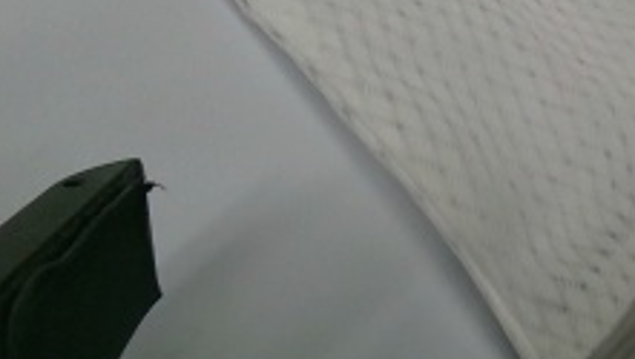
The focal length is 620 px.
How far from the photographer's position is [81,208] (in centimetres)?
7.9

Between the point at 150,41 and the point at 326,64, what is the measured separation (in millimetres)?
40

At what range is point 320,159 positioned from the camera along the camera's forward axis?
13.9cm

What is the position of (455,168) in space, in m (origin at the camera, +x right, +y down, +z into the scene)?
(0.032, -0.003, 0.142)

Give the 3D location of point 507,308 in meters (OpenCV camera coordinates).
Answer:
(0.041, 0.028, 0.133)

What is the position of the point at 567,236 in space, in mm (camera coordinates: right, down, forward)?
(58, 13, 141)

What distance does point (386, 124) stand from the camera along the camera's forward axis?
0.144m

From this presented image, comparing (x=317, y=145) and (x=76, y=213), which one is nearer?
(x=76, y=213)

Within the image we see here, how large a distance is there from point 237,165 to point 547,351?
0.077 meters

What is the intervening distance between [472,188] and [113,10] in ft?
0.301

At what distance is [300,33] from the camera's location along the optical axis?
0.149 metres

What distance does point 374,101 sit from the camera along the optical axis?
0.145 metres

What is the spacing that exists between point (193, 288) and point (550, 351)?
7.6 cm

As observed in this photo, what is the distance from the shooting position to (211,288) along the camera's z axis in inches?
4.98

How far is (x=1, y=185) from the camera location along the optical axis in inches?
5.01

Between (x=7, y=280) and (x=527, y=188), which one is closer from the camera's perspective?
(x=7, y=280)

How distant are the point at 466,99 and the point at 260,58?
51mm

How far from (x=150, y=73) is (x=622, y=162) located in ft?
0.378

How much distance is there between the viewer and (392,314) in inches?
5.13

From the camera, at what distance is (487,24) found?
15.8 cm
